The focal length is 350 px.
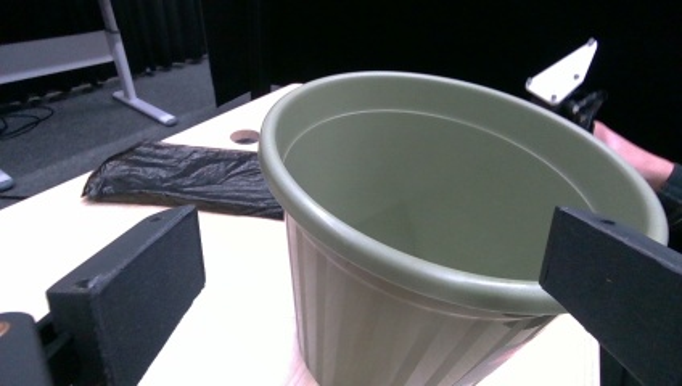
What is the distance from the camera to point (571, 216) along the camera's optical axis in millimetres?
83

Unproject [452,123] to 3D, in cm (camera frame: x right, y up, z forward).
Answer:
(9.3, 5.9, 29.1)

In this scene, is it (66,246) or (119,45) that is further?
(119,45)

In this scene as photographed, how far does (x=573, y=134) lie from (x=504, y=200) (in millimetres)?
70

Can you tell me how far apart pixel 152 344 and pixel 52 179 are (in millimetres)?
1786

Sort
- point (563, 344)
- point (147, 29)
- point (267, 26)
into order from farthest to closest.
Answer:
point (147, 29) > point (267, 26) > point (563, 344)

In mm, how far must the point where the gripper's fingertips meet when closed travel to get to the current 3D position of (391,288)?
45

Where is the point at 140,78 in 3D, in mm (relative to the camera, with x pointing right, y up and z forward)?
(-1311, 755, 2268)

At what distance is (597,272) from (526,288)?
0.05 meters

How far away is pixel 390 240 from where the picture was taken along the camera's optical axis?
0.36m

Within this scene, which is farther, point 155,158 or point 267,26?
point 267,26

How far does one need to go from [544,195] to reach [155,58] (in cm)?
268.1

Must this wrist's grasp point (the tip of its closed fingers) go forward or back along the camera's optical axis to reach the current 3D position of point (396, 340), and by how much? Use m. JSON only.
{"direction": "forward", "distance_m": 0.054}

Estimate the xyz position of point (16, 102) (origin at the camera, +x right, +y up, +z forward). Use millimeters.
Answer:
(-1743, 491, 1866)

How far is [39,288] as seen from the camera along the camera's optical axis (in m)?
0.32

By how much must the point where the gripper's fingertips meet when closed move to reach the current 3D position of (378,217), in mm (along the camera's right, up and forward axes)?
(27, -16, 226)

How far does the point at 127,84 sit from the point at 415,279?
222.3 centimetres

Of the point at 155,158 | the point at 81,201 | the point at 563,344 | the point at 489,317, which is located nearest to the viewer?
the point at 489,317

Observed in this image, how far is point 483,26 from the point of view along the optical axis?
101.0 centimetres

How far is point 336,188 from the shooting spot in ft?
0.98

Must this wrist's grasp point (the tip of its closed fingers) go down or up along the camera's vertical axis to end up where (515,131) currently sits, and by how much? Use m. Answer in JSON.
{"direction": "up", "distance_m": 0.055}

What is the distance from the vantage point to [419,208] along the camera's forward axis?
333 mm

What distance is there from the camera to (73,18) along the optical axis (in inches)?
70.43

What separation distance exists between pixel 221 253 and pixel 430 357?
265mm

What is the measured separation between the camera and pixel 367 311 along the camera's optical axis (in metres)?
0.16

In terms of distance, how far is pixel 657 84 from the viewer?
0.73 metres
